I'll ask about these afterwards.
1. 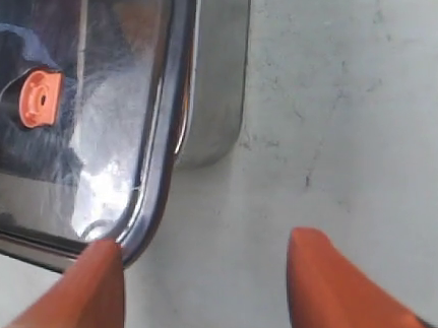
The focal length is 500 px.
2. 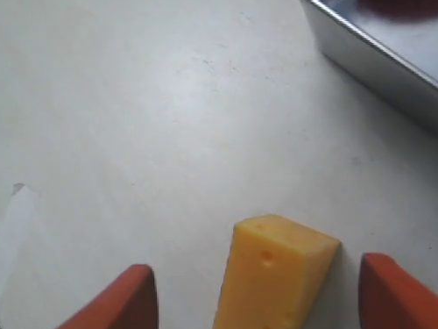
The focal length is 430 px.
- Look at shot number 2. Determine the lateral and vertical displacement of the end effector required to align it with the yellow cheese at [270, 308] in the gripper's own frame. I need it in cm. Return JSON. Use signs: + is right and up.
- {"right_cm": 0.4, "up_cm": -2.8}
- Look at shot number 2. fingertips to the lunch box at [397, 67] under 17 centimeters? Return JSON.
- {"estimate": true}
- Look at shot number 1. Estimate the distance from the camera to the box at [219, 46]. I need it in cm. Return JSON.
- {"estimate_cm": 24.7}
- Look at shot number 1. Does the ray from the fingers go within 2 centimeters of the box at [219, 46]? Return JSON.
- {"estimate": false}
